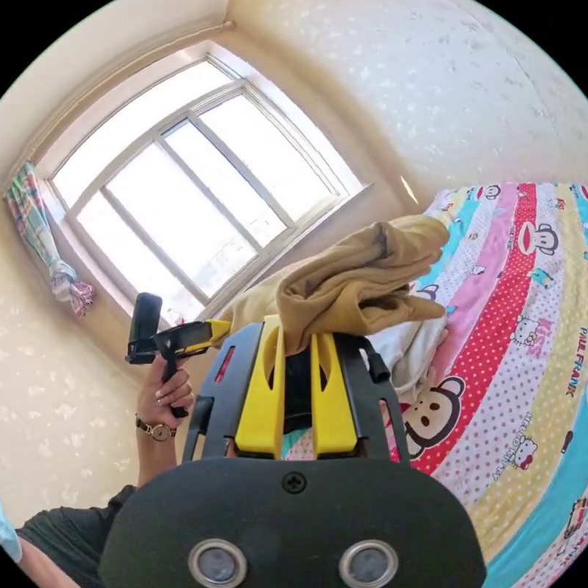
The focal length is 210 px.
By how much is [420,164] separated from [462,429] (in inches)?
60.37

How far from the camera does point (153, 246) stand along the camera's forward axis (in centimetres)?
120.6

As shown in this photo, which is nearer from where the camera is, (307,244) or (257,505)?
(257,505)

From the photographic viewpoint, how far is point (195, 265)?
1.342 m

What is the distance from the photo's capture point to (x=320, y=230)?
4.433 feet

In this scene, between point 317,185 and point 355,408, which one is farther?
point 317,185

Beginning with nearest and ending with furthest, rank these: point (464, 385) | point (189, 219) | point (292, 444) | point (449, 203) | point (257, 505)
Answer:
point (257, 505) → point (464, 385) → point (292, 444) → point (449, 203) → point (189, 219)

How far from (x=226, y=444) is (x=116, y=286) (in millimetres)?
1609

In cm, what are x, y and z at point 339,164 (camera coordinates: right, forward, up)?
(33.5, 139.0, 98.4)

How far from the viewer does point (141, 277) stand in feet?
3.963

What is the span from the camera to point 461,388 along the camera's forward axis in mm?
350

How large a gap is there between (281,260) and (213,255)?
0.479 metres

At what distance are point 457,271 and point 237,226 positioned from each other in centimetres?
127.3

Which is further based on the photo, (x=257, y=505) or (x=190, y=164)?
(x=190, y=164)

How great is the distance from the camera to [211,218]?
132.0 centimetres

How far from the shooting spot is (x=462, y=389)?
34.6cm

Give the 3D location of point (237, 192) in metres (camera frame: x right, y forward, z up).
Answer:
(-0.387, 1.349, 0.716)

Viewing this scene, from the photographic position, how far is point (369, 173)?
1393 mm

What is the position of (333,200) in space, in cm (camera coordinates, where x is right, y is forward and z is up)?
(29.9, 149.9, 72.1)

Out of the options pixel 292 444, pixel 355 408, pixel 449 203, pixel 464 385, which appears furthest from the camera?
pixel 449 203

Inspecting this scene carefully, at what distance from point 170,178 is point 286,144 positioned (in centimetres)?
88.6

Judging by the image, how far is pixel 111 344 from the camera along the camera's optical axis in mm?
1050

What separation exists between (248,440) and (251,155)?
5.569 feet
